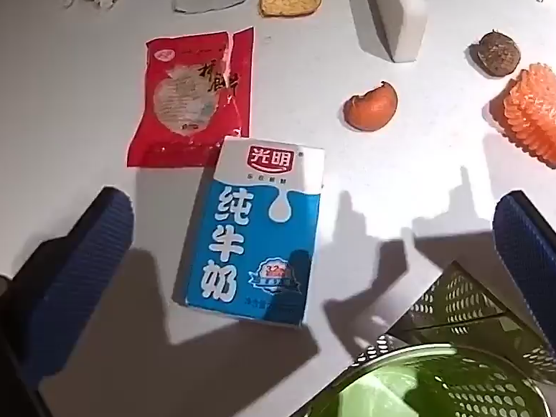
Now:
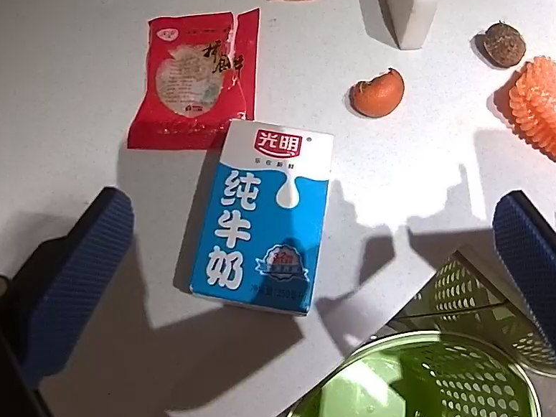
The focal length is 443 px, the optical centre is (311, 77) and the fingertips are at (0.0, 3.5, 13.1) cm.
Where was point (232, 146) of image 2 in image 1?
[225, 162]
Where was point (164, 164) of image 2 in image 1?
[161, 181]
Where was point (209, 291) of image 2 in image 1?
[204, 303]
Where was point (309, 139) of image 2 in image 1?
[301, 154]
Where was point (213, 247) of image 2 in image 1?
[207, 261]
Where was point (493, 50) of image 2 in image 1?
[487, 59]
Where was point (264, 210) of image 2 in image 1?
[257, 224]
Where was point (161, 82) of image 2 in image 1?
[158, 102]
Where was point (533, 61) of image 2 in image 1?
[528, 69]
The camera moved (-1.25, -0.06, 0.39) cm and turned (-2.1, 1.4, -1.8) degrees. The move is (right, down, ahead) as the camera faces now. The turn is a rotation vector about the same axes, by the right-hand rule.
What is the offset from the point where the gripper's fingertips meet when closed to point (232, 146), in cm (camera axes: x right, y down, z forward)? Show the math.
Same point in image 1: (225, 162)
Lens distortion: small
Without the rotation = (225, 162) rotated by (2.1, -1.4, 1.8) degrees = (212, 143)
Disparity in x = 212 - 232 = -20 px
Pixels from centre = 212 - 311 = -99 px
Depth = (focal length * move right - pixels from centre * move ahead) / disparity = (443 * (-1.25) - (-99) * 0.39) / (-20) = (-553.75 - (-38.61)) / (-20) = -515.14 / (-20) = 25.8 cm
Right of the camera = (x - centre x) * depth / focal length = (232 - 311) * 25.8 / 443 = -4.6 cm
Down from the camera = (y - centre y) * depth / focal length = (146 - 77) * 25.8 / 443 = 4.0 cm
From the fingertips = (right, down, depth) - fingertips = (-4.6, 4.0, 25.8) - (0.0, 3.5, 13.1) = (-4.6, 0.5, 12.7) cm
If I closed now, would that point be between the fingertips? no
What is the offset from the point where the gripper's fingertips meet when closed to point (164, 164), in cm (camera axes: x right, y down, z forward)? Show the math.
Same point in image 1: (161, 181)
Lens distortion: small
Without the rotation = (161, 181) rotated by (2.1, -1.4, 1.8) degrees = (147, 160)
Disparity in x = 147 - 164 = -17 px
Pixels from centre = 147 - 311 = -164 px
Depth = (focal length * move right - pixels from centre * move ahead) / disparity = (443 * (-1.25) - (-164) * 0.39) / (-17) = (-553.75 - (-63.96)) / (-17) = -489.79 / (-17) = 28.8 cm
Right of the camera ~ -10.0 cm
Down from the camera ~ 5.9 cm
From the fingertips = (right, down, depth) - fingertips = (-10.0, 5.9, 28.8) - (0.0, 3.5, 13.1) = (-10.0, 2.4, 15.7) cm
If I closed now, would that point be between the fingertips? no
